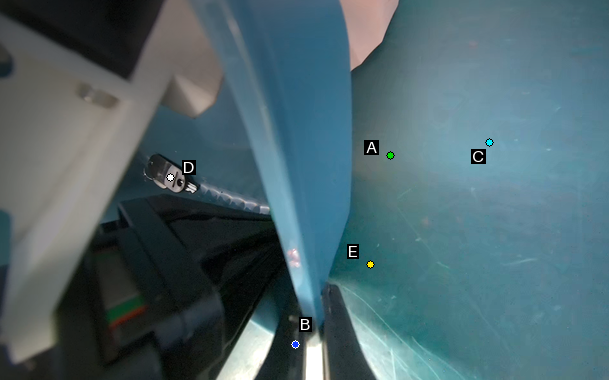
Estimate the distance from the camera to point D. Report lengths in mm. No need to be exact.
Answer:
187
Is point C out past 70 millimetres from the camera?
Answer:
yes
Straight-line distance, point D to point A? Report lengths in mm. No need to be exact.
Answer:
181
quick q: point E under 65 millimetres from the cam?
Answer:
no
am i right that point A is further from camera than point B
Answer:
yes
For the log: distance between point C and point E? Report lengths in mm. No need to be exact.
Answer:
101
